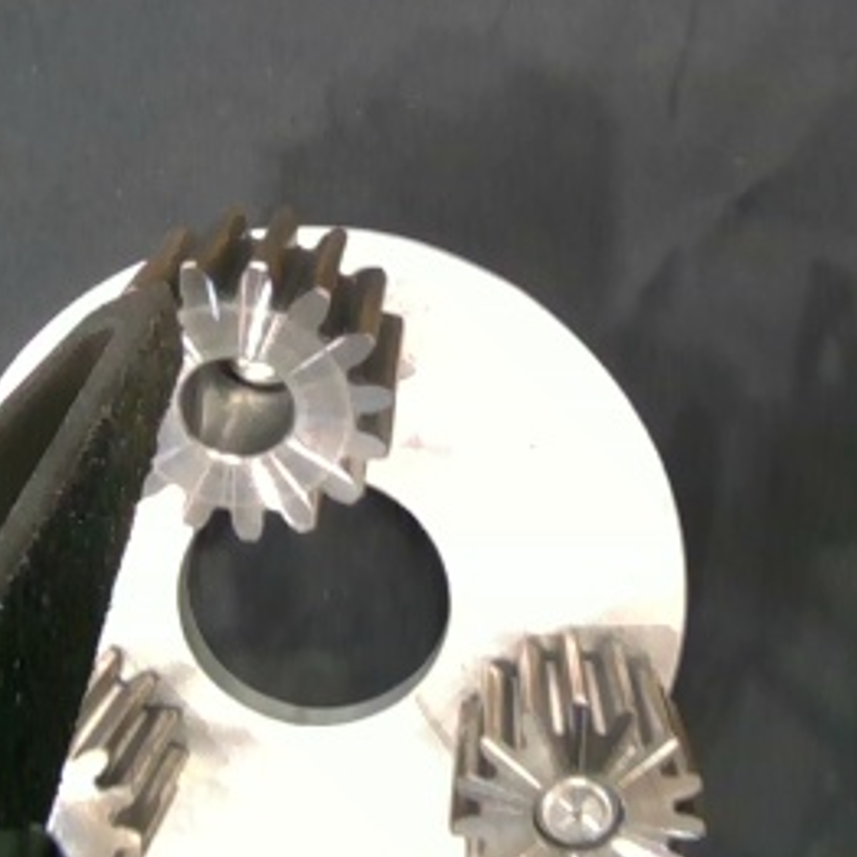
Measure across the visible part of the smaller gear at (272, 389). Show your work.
Actual size ≈ 3.9 cm
Opposite edges: (267, 229), (276, 510)
Size in the image = √((276 - 267)² + (510 - 229)²) = 281 px
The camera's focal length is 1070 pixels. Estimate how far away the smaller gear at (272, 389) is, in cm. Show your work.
Depth = focal length × actual size / size in the image = 1070 × 3.9 / 281 = 14.9 cm
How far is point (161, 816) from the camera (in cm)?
19.1
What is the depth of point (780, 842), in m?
0.216
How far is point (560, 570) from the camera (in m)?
0.198
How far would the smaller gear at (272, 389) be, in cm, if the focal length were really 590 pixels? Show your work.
Depth = focal length × actual size / size in the image = 590 × 3.9 / 281 = 8.2 cm
